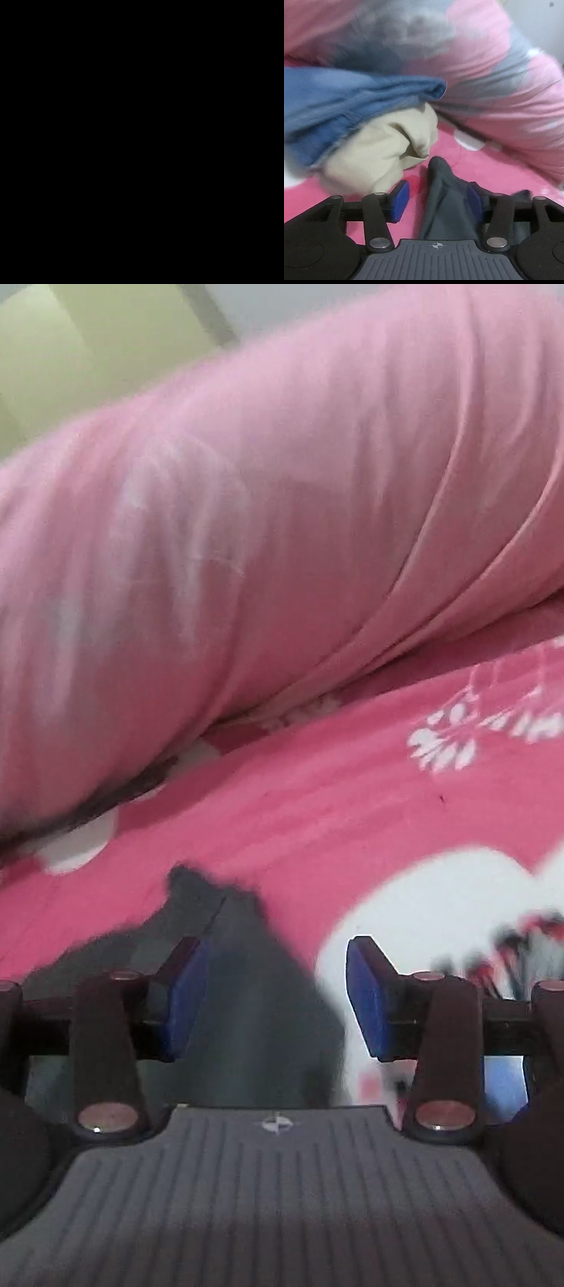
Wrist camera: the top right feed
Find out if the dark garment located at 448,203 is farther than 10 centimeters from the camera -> yes
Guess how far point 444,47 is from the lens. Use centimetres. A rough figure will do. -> 30
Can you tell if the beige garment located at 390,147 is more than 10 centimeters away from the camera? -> yes
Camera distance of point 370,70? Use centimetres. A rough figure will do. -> 33
